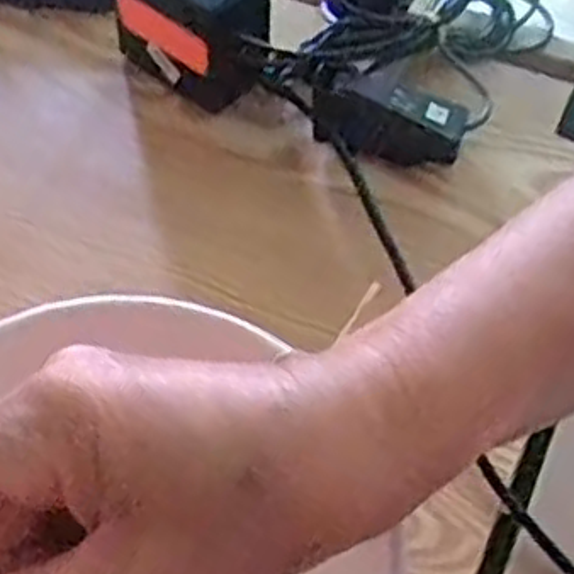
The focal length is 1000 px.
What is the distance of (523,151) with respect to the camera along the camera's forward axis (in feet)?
1.822

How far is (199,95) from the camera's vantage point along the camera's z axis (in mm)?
554

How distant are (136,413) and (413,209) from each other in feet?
1.067

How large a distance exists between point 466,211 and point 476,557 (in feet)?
0.595

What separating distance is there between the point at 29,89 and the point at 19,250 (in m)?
0.121

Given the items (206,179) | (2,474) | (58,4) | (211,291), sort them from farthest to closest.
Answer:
1. (58,4)
2. (206,179)
3. (211,291)
4. (2,474)

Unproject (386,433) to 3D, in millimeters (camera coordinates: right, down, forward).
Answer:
(23, 34, 234)

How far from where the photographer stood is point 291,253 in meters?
0.506

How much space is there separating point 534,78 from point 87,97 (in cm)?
25.2

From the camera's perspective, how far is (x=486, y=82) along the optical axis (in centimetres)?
56.9

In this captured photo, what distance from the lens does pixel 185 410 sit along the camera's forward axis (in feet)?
0.724

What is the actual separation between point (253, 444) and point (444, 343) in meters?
0.054

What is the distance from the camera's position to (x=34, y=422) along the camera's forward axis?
21.7 cm

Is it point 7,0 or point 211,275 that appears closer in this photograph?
point 211,275

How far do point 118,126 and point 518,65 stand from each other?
0.235m

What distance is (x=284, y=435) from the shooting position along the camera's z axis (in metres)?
0.223

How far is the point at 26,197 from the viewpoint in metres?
0.518

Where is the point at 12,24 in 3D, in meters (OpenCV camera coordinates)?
(-0.166, -0.159, 0.599)

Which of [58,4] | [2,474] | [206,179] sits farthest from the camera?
[58,4]

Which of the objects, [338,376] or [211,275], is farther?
[211,275]

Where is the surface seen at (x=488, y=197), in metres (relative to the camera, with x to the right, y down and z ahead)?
(0.101, -0.045, 0.526)

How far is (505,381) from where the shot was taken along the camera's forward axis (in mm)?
250
